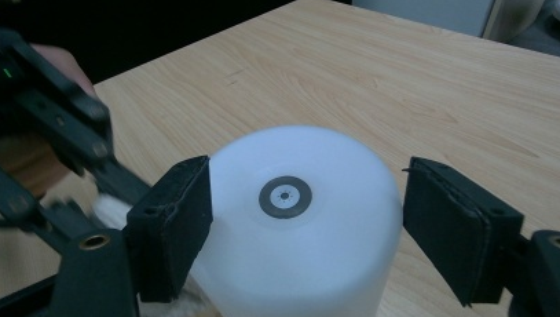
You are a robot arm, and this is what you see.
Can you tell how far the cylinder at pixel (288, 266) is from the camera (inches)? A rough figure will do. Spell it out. four inches
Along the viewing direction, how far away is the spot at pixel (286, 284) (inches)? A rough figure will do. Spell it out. four inches
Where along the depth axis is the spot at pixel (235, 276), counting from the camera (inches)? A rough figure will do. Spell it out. three inches
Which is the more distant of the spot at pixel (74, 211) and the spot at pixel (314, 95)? the spot at pixel (314, 95)
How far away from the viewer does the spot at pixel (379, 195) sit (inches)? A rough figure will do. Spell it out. four inches
